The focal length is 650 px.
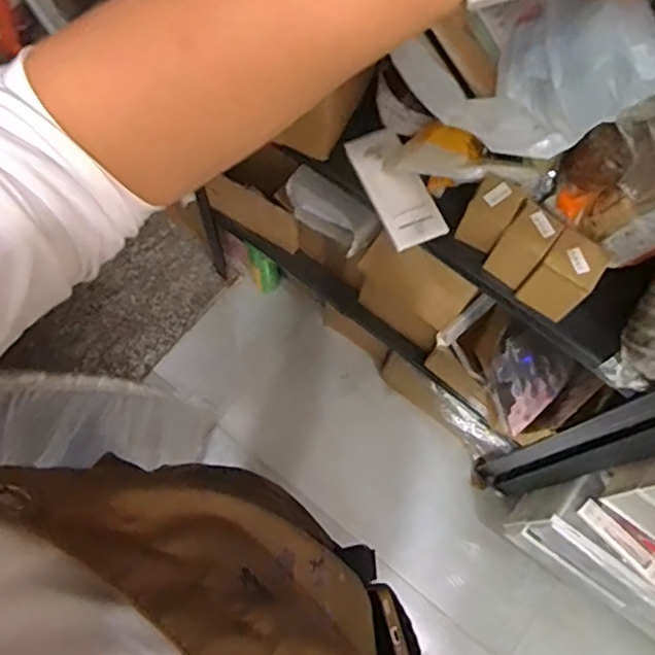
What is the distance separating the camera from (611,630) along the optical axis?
125.9 centimetres

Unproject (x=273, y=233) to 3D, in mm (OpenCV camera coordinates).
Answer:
(-104, -181, 1241)

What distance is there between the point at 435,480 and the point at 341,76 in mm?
1344

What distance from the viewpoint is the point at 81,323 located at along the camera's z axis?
5.271ft

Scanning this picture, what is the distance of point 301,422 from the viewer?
154.2cm

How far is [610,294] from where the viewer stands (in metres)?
0.78

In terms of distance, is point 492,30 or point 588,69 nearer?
point 588,69

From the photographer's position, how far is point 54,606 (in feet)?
0.75

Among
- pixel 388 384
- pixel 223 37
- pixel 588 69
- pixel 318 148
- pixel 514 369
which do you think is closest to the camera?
pixel 223 37

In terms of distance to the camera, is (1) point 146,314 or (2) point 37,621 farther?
(1) point 146,314

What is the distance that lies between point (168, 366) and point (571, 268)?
110.3 cm

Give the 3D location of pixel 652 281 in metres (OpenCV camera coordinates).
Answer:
(0.373, -0.053, 0.741)

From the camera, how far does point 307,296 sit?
5.175ft

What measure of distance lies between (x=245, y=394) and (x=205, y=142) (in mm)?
1297

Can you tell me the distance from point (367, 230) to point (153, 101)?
2.318 feet

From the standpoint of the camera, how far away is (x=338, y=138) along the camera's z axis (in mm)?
838

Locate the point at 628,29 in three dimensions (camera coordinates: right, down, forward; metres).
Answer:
(0.256, -0.253, 0.548)

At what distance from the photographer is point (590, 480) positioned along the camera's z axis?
105.1 cm

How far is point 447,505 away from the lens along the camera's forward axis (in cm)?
151.3

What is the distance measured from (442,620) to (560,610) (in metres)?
0.25

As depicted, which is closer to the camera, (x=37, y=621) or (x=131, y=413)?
(x=37, y=621)

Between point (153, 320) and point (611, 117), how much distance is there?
1212 millimetres

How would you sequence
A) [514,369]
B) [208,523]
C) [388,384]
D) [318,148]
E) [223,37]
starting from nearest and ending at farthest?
1. [223,37]
2. [208,523]
3. [318,148]
4. [514,369]
5. [388,384]
